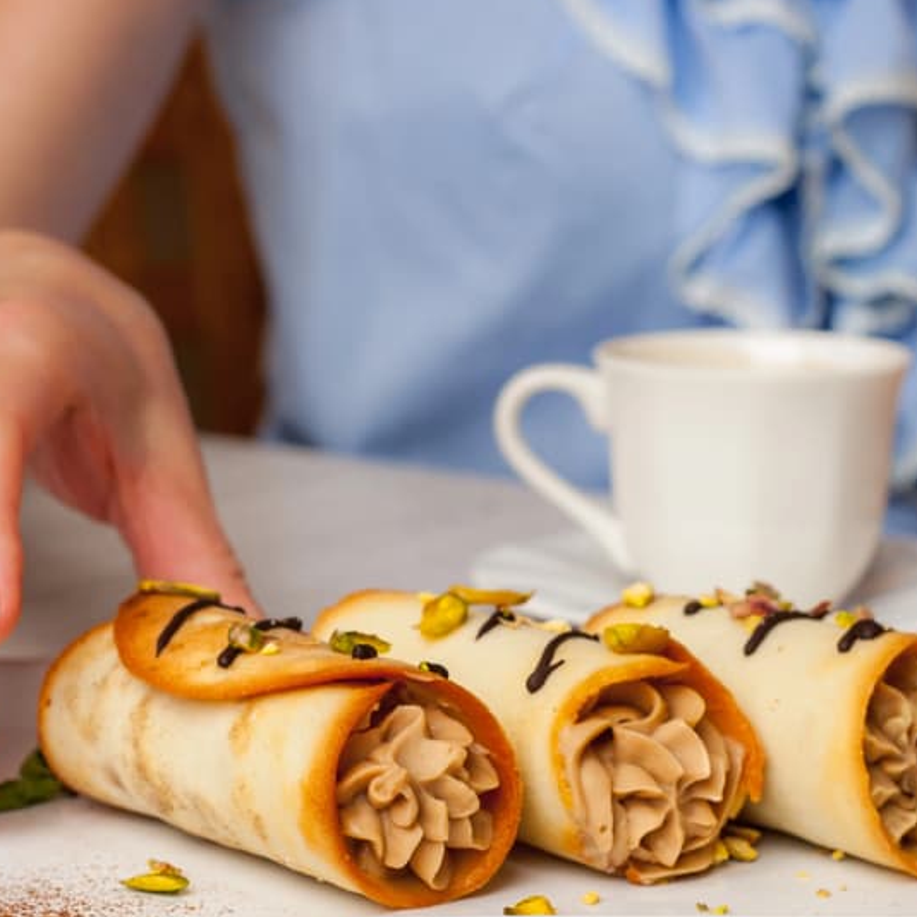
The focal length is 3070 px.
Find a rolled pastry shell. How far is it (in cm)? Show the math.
Location: (248, 742)
Opposite edges: (45, 680), (516, 825)
Size in the image = sqrt((516 - 45)**2 + (825 - 680)**2) = 493 px
Physical size ~ 9.4 cm
Distance = focal length * physical size / size in the image = 3070 * 9.4 / 493 = 58.5 cm
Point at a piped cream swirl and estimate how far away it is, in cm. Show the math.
Location: (649, 778)
Opposite edges: (637, 682), (661, 878)
Size in the image = sqrt((661 - 637)**2 + (878 - 682)**2) = 197 px
Physical size ~ 3.7 cm
Distance = focal length * physical size / size in the image = 3070 * 3.7 / 197 = 57.7 cm
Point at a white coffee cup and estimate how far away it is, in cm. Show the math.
Location: (727, 454)
Opposite edges: (497, 437), (888, 467)
Size in the image = sqrt((888 - 497)**2 + (467 - 437)**2) = 392 px
Physical size ~ 9.5 cm
Distance = focal length * physical size / size in the image = 3070 * 9.5 / 392 = 74.4 cm
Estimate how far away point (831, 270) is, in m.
1.023
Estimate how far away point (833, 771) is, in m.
0.575
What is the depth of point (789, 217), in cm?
103.3
